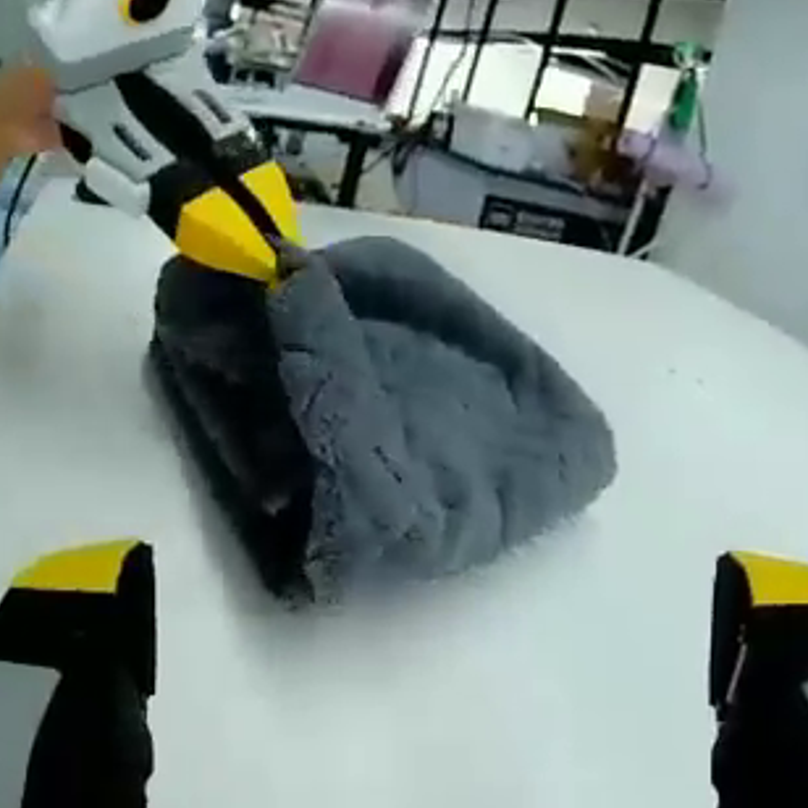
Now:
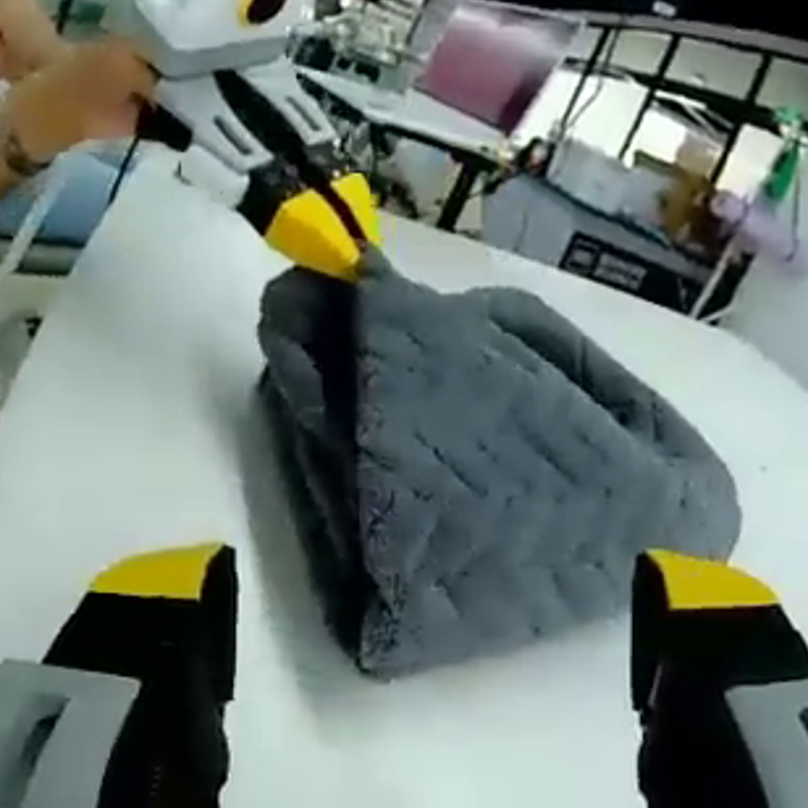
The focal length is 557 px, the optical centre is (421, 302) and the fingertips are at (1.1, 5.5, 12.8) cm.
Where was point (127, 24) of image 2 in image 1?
[23, 51]
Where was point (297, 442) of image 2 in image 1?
[219, 424]
